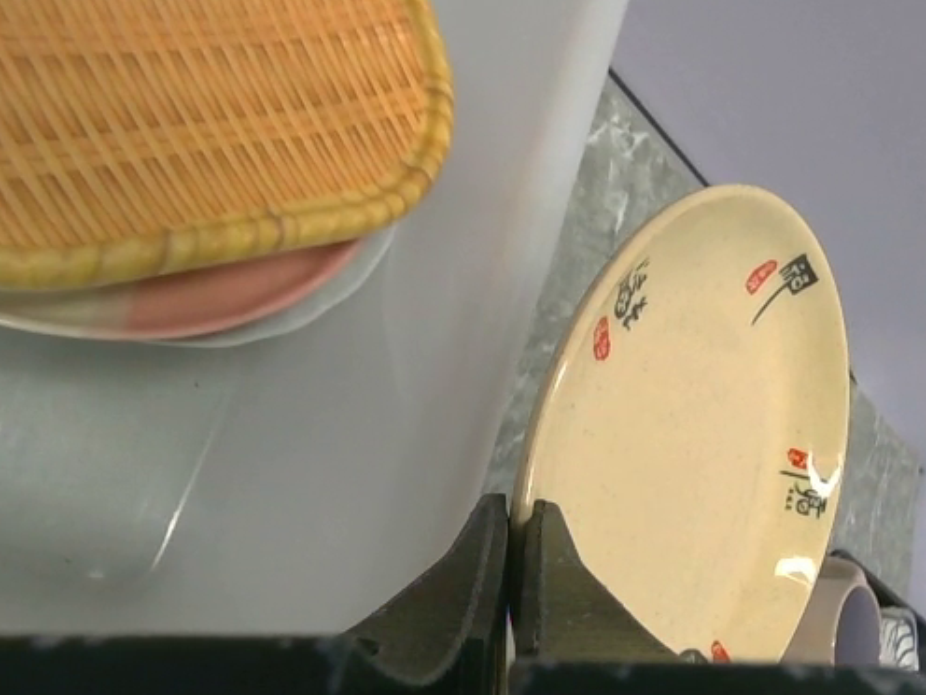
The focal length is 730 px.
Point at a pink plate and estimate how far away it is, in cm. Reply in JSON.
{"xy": [208, 301], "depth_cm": 21.4}
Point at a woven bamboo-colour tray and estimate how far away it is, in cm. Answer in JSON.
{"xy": [161, 124], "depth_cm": 20.3}
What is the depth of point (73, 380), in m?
0.248
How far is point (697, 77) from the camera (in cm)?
48.2
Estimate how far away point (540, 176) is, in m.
0.249
